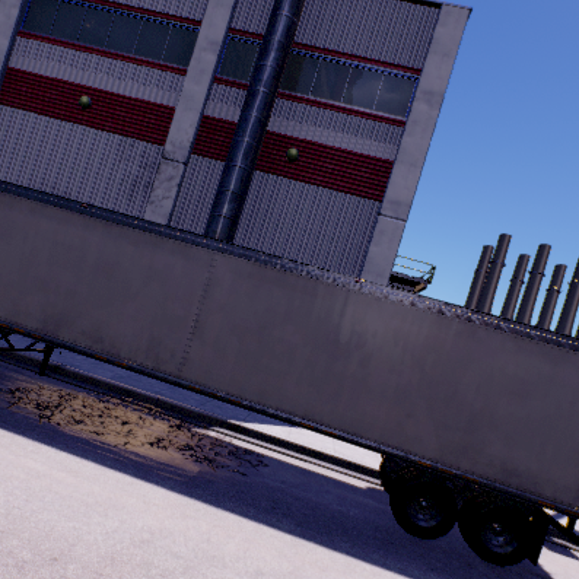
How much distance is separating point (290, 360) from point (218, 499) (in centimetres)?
275

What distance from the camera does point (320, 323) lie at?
843 centimetres

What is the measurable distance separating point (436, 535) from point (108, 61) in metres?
18.8

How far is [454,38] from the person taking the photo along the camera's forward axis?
17147 mm

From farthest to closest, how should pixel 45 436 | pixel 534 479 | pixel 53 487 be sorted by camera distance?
pixel 534 479 → pixel 45 436 → pixel 53 487

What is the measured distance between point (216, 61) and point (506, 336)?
47.4 ft

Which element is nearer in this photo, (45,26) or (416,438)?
(416,438)

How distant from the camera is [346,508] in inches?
320

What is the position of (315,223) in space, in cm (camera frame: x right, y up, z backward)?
(87, 220, -1673)

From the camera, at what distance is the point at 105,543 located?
447cm

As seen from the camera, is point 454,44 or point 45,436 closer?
point 45,436

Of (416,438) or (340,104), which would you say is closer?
(416,438)

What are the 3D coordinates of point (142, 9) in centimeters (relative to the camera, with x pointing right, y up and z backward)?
(-553, 1027, -1827)

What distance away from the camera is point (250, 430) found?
443 inches

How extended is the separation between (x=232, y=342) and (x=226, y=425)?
373cm

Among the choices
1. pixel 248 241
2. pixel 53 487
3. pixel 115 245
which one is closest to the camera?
pixel 53 487

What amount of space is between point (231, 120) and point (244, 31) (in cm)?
328

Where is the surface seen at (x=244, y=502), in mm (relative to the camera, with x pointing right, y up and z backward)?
(-703, -3297, -6848)

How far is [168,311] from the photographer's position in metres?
8.72

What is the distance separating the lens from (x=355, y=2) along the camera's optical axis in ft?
58.3

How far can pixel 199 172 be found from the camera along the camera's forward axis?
1725cm

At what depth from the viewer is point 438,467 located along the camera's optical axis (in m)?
7.84

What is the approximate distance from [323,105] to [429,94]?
3585 mm
